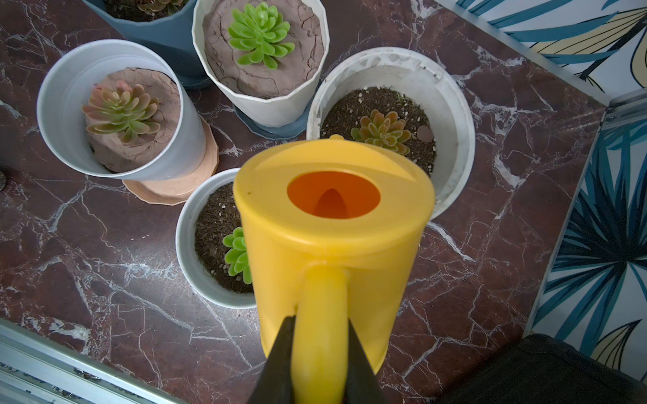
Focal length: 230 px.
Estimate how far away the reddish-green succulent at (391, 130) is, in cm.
24.7
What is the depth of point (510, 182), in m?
0.386
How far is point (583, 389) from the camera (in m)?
0.270
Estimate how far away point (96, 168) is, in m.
0.237
